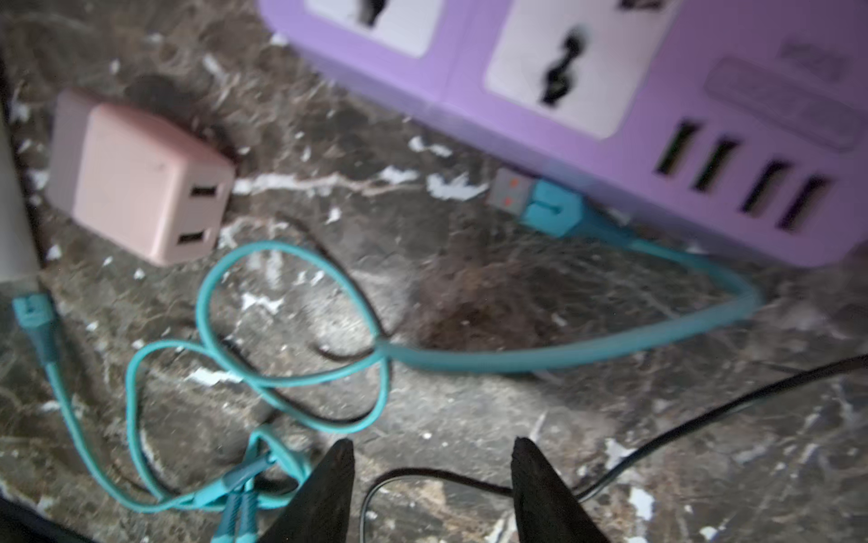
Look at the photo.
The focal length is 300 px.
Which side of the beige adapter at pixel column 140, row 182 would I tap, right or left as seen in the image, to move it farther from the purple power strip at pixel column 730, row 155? right
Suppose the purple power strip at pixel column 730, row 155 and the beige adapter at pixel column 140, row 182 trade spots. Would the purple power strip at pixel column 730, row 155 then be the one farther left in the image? yes
